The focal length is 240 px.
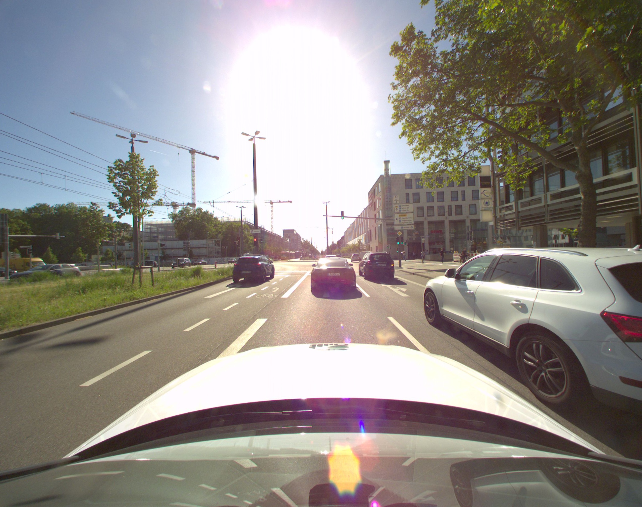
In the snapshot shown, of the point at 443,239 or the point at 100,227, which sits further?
the point at 443,239

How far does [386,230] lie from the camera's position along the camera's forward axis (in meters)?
60.0

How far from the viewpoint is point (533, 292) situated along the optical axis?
268 cm

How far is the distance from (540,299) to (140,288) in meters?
12.6

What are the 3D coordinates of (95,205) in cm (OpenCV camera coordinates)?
(-1977, -399, 2068)

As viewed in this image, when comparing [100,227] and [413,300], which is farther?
[100,227]

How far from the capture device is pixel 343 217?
1007 inches

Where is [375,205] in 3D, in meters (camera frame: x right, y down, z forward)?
(14.09, -12.80, 67.19)

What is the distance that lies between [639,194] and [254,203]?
2696 cm

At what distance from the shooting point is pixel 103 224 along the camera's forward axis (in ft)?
65.1

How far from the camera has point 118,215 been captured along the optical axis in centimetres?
1012

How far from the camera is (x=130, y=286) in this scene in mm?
10007

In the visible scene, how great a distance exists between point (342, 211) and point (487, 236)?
53.4 meters

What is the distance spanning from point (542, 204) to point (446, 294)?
1873cm

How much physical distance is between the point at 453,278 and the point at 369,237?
74.2 meters

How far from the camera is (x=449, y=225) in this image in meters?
59.0

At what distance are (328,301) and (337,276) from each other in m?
1.97

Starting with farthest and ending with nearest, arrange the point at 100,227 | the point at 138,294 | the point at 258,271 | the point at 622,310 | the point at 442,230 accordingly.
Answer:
the point at 442,230 → the point at 100,227 → the point at 258,271 → the point at 138,294 → the point at 622,310

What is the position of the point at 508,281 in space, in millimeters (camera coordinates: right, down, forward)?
(2657, 419, 3486)

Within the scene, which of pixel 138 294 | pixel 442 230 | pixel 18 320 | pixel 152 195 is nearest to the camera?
pixel 18 320

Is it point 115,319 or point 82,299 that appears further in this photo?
point 82,299

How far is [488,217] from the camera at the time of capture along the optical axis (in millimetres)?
21694

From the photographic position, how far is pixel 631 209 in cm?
1218
